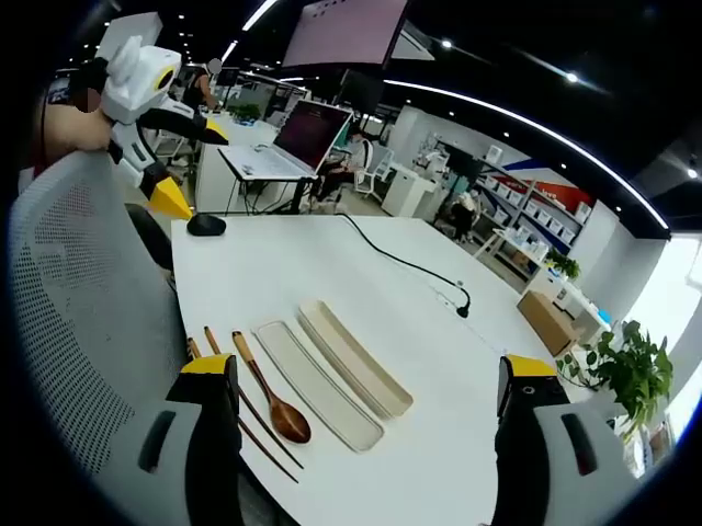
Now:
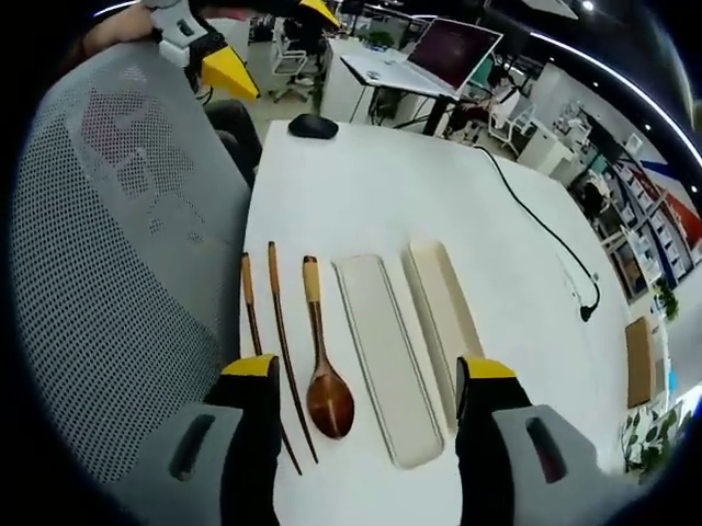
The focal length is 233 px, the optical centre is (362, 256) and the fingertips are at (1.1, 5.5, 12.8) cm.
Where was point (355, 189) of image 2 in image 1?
[250, 274]
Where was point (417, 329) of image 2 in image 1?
[326, 364]
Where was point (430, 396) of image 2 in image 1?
[357, 404]
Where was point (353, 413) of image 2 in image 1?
[308, 424]
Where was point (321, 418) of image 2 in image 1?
[288, 432]
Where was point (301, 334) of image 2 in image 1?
[250, 384]
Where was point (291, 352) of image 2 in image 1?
[248, 397]
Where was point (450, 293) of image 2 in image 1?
[340, 334]
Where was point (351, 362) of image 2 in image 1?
[291, 394]
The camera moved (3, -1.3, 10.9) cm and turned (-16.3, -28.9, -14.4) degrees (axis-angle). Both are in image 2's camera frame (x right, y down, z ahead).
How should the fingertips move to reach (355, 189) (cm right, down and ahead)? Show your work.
In image 1: (250, 274)
Lens distortion: too large to triangulate
Depth ≈ 33.9 cm
Right of the camera ≈ -0.9 cm
Down from the camera ≈ -10.2 cm
Offset = (right, down, depth) - fingertips = (-0.9, -10.2, 33.9) - (1.1, 5.5, 12.8) = (-2.0, -15.7, 21.1) cm
Would the fingertips close on that exact spot? no
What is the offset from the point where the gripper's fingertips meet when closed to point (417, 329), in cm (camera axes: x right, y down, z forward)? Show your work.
In image 1: (326, 364)
Lens distortion: too large to triangulate
Depth ≈ 23.6 cm
Right of the camera ≈ 5.9 cm
Down from the camera ≈ 7.8 cm
Offset = (right, down, depth) - fingertips = (5.9, 7.8, 23.6) - (1.1, 5.5, 12.8) = (4.8, 2.3, 10.8) cm
Would the fingertips close on that exact spot? no
